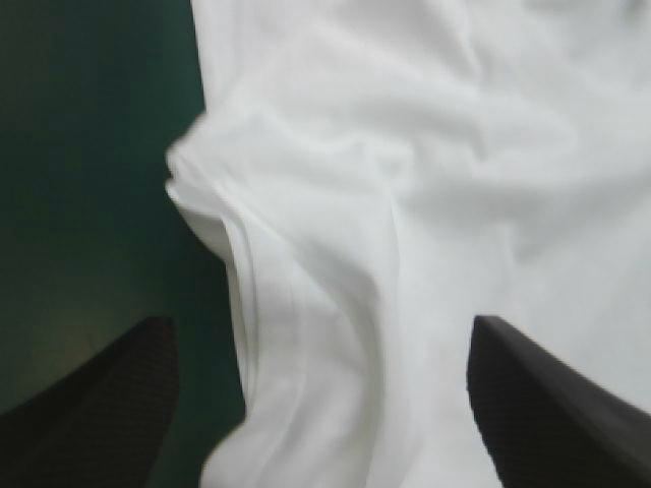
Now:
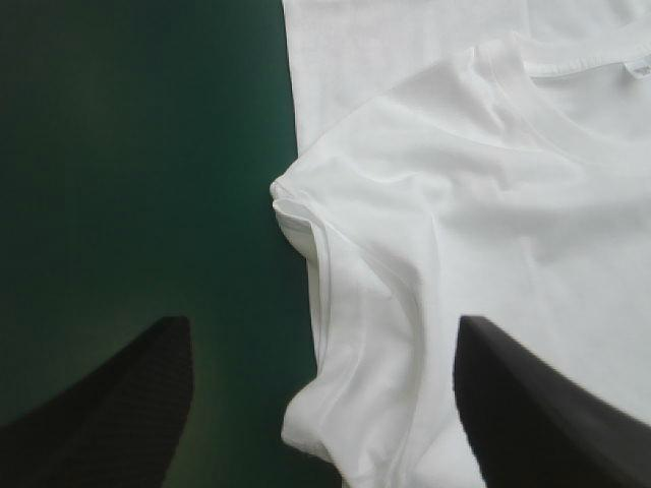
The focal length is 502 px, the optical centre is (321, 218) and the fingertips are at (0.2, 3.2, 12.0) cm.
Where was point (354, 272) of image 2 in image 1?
[288, 286]
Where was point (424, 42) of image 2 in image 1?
out of view
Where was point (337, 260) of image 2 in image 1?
[263, 269]
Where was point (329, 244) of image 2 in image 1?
[251, 246]
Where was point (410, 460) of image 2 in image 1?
out of view
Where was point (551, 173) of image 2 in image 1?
[539, 137]
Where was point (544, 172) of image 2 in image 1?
[530, 136]
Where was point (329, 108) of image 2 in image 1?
[245, 36]
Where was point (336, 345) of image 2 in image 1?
[268, 378]
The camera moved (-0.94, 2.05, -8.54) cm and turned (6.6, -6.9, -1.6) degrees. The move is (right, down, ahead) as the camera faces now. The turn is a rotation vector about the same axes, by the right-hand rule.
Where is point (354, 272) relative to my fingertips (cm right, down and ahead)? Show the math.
In image 1: (288, 286)
Lens distortion: small
Corrected for the turn = (288, 286) rotated by (-6.6, 6.9, 1.6) degrees = (346, 346)
Disparity in y = 346 - 272 = 74 px
Pixels from centre = 346 - 218 = 128 px
Depth = (focal length × move down - pixels from centre × move ahead) / disparity = (502 × 2.05 - 128 × (-8.54)) / 74 = (1029.1 - (-1093.12)) / 74 = 2122.22 / 74 = 28.7 cm
Right of the camera = (x - centre x) × depth / focal length = (354 - 321) × 28.7 / 502 = 1.9 cm
Down from the camera = (y - centre y) × depth / focal length = (272 - 218) × 28.7 / 502 = 3.1 cm
From the fingertips = (right, down, depth) - fingertips = (1.9, 3.1, 28.7) - (0.2, 3.2, 12.0) = (1.7, -0.1, 16.7) cm
If I closed now, would that point be between the fingertips? no
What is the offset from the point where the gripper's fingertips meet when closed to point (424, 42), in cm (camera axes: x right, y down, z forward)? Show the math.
In image 1: out of view, so can't triangulate
Depth ≈ 32.7 cm
Right of the camera = (x - centre x) × depth / focal length = (424 - 321) × 32.7 / 502 = 6.7 cm
Down from the camera = (y - centre y) × depth / focal length = (42 - 218) × 32.7 / 502 = -11.5 cm
From the fingertips = (right, down, depth) - fingertips = (6.7, -11.5, 32.7) - (0.2, 3.2, 12.0) = (6.5, -14.7, 20.7) cm
If I closed now, would that point be between the fingertips? no
